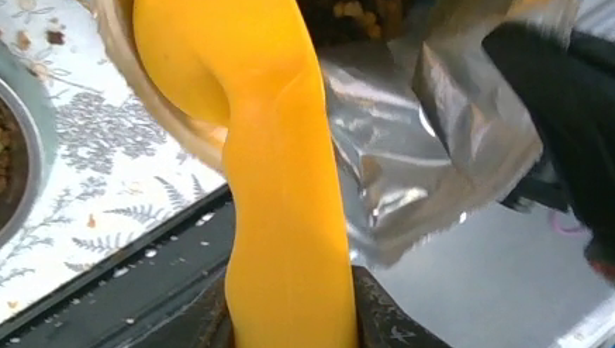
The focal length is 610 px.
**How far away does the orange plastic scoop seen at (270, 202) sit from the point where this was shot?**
11.2 cm.

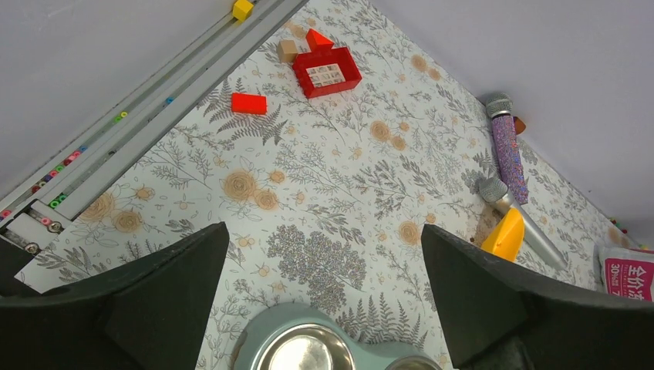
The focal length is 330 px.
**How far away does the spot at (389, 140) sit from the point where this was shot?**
58.5 cm.

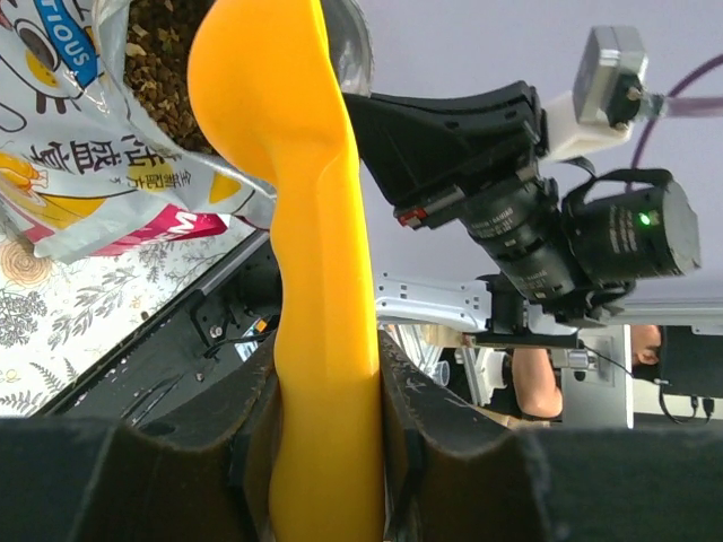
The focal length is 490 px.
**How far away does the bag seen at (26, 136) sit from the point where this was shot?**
26.8 cm.

